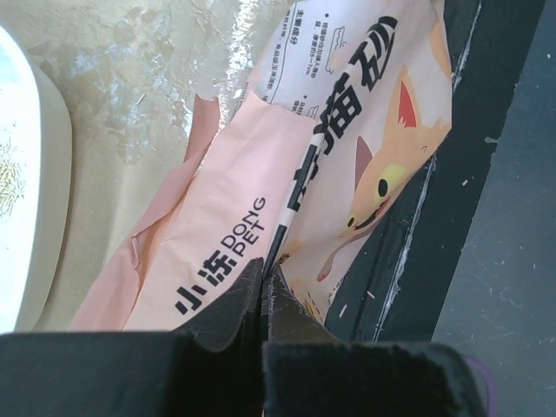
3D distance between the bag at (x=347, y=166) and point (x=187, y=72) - 190 mm
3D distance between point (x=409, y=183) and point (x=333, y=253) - 132 mm
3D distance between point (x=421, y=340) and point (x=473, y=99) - 212 mm
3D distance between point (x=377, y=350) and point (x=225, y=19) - 302 mm
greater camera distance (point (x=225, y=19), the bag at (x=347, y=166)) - point (x=225, y=19)
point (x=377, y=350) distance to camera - 33 mm
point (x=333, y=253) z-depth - 191 mm
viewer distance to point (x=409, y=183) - 286 mm
